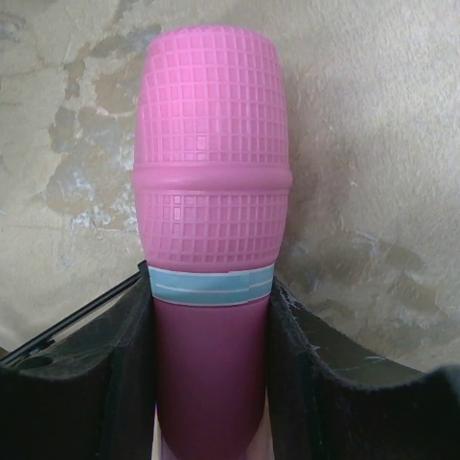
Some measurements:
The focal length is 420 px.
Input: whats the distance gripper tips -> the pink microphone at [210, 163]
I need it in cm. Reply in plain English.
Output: The gap from the gripper tips to the pink microphone at [210, 163] is around 6.6 centimetres.
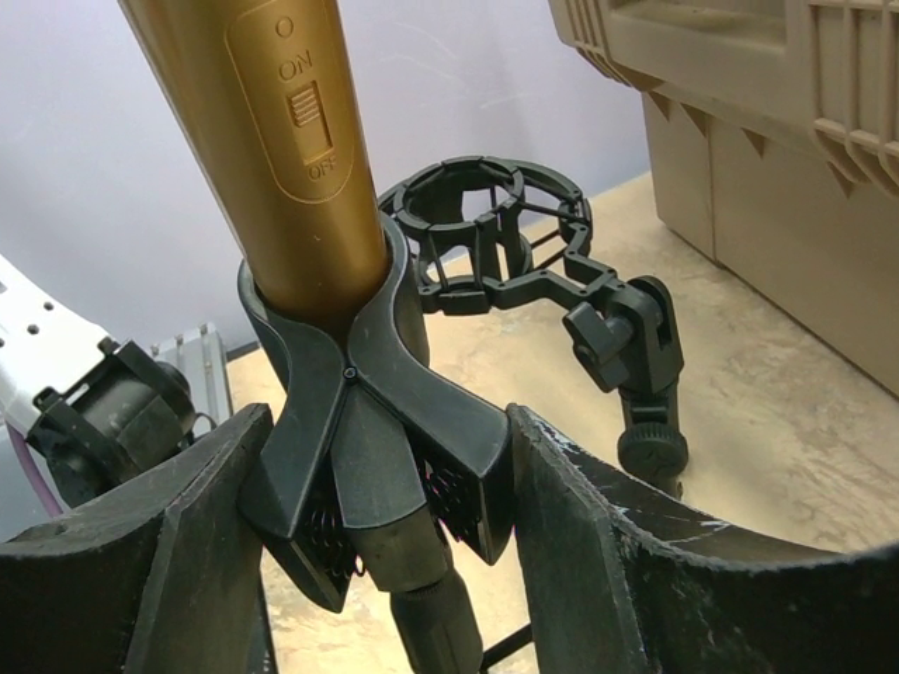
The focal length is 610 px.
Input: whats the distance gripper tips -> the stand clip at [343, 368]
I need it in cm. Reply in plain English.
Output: The gap from the gripper tips to the stand clip at [343, 368] is around 2.7 centimetres.
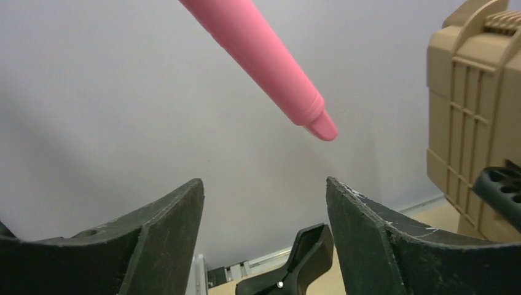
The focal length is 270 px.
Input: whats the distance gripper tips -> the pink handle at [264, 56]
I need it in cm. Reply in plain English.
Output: The gap from the gripper tips to the pink handle at [264, 56] is around 9.0 centimetres.
